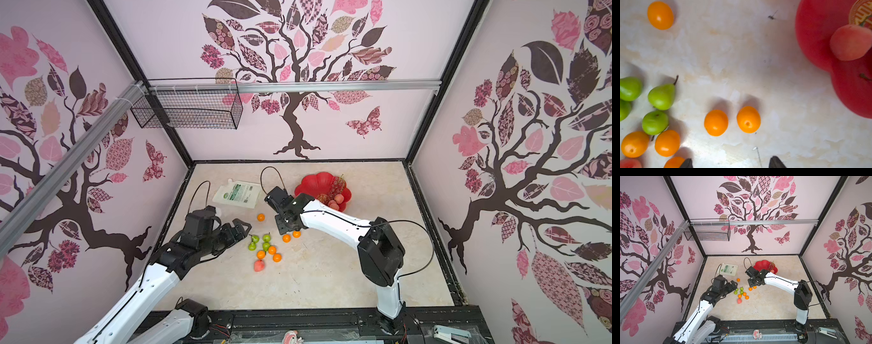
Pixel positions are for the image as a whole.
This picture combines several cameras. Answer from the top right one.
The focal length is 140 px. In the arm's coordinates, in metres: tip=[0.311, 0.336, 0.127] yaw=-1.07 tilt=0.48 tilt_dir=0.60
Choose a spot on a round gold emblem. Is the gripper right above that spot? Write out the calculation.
Round gold emblem: pixel (869, 9)
Going straight down, the gripper lands at: (734, 122)
Error right in the picture ≈ 0.190 m
Error up in the picture ≈ 0.149 m
Picture right, in the arm's axes = (cos(yaw), sin(yaw)) = (cos(-1.07), sin(-1.07)) = (0.480, -0.877)
Picture up, in the arm's axes = (-sin(yaw), cos(yaw)) = (0.877, 0.480)
Move = error right × picture right + error up × picture up = 0.190 × (0.480, -0.877) + 0.149 × (0.877, 0.480) = (0.222, -0.095) m
Target = tip + move = (0.311, 0.336) + (0.222, -0.095) = (0.533, 0.241) m
Length of the move = √(0.222² + (-0.095)²) = 0.241 m
Lined up (within 0.02 m)? 0.241 ≥ 0.02, so no
